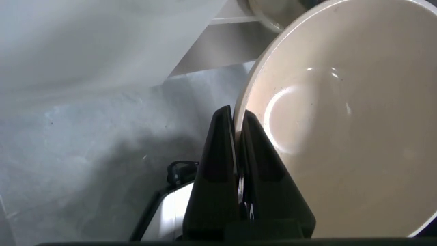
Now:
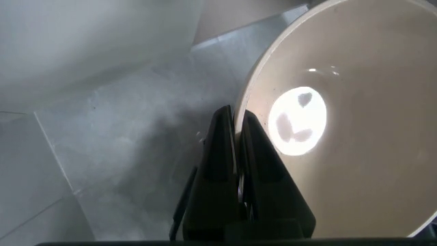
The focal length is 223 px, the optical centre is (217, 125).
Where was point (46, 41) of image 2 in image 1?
[47, 64]
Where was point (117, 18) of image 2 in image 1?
[117, 54]
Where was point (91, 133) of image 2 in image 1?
[42, 150]
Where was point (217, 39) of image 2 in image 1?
[185, 75]
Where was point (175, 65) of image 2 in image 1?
[143, 92]
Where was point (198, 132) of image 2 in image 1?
[158, 158]
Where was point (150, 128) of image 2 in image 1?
[110, 149]
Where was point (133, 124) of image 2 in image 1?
[92, 144]
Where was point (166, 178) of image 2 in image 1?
[119, 202]
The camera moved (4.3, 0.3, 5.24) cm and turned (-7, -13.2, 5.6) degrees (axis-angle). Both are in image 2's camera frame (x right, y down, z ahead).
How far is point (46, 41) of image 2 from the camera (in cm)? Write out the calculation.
Same point in image 1: (47, 64)
Lens distortion: small
Corrected for the turn = (47, 64) rotated by (7, 13.2, -5.6) degrees = (107, 57)
Parallax in x = 107 - 46 = 61 px
Pixels from centre = 107 - 217 = -110 px
Depth = (focal length * move right - pixels from centre * move ahead) / parallax = (223 * 4.3 - (-110) * 5.24) / 61 = (958.9 - (-576.4)) / 61 = 1535.3 / 61 = 25.2 cm
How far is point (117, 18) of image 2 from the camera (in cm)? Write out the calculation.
Same point in image 1: (117, 54)
Lens distortion: small
Corrected for the turn = (117, 54) rotated by (7, 13.2, -5.6) degrees = (164, 37)
Parallax in x = 164 - 117 = 47 px
Pixels from centre = 164 - 217 = -53 px
Depth = (focal length * move right - pixels from centre * move ahead) / parallax = (223 * 4.3 - (-53) * 5.24) / 47 = (958.9 - (-277.72)) / 47 = 1236.62 / 47 = 26.3 cm
